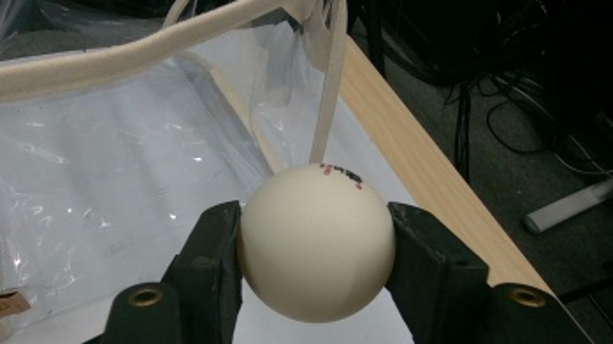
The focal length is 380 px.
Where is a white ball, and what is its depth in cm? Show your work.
Location: (315, 243)
Endpoints: (317, 164), (317, 322)
Apparent size = 322 - 164 = 158 px
Actual size ~ 3.7 cm
Depth = focal length * actual size / apparent size = 380 * 3.7 / 158 = 8.9 cm
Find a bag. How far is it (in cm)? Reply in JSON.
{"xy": [76, 176], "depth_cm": 32.7}
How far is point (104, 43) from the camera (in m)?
0.39
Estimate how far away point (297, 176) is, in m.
0.09
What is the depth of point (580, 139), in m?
1.53
